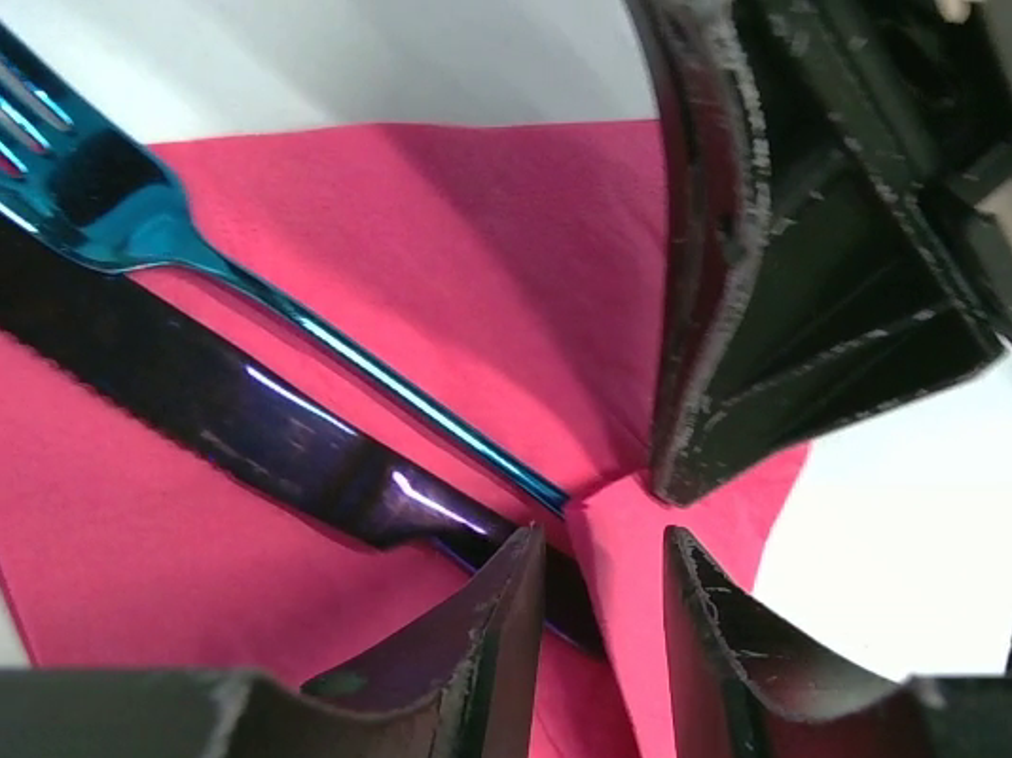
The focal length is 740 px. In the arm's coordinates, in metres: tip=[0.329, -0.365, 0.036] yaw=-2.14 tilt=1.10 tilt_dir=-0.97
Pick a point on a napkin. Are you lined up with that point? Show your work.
Napkin: pixel (491, 260)
Where the gripper would land if it went straight down: (535, 542)
Gap right in the picture ≈ -0.013 m
Gap up in the picture ≈ 0.063 m
Picture right, in the arm's axes = (cos(yaw), sin(yaw)) = (cos(-2.14), sin(-2.14)) = (-0.539, -0.842)
Picture up, in the arm's axes = (-sin(yaw), cos(yaw)) = (0.842, -0.539)
Move = gap right × picture right + gap up × picture up = -0.013 × (-0.539, -0.842) + 0.063 × (0.842, -0.539) = (0.060, -0.023) m
New position = tip + move = (0.329, -0.365) + (0.060, -0.023) = (0.389, -0.388) m
Length of the move = √(0.060² + (-0.023)²) = 0.064 m
Lined up (within 0.02 m)? 0.064 ≥ 0.02, so no
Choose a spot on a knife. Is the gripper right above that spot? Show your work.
Knife: pixel (188, 383)
Where the gripper would land if it went straight down: (535, 542)
Gap right in the picture ≈ -0.071 m
Gap up in the picture ≈ 0.028 m
Picture right, in the arm's axes = (cos(yaw), sin(yaw)) = (cos(-2.14), sin(-2.14)) = (-0.539, -0.842)
Picture up, in the arm's axes = (-sin(yaw), cos(yaw)) = (0.842, -0.539)
Move = gap right × picture right + gap up × picture up = -0.071 × (-0.539, -0.842) + 0.028 × (0.842, -0.539) = (0.062, 0.045) m
New position = tip + move = (0.329, -0.365) + (0.062, 0.045) = (0.391, -0.320) m
Length of the move = √(0.062² + 0.045²) = 0.077 m
Lined up (within 0.02 m)? 0.077 ≥ 0.02, so no
